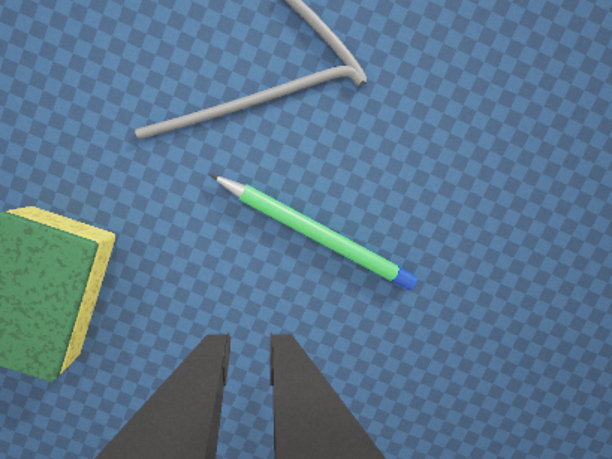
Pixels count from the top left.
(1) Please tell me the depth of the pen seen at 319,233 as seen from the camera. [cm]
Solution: 21.6
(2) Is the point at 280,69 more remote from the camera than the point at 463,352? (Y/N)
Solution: N
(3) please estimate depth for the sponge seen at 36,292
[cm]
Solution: 17.7
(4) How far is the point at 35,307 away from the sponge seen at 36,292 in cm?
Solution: 0.9
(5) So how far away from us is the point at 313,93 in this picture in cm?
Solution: 20.9
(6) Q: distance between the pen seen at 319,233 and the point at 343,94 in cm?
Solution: 8.8
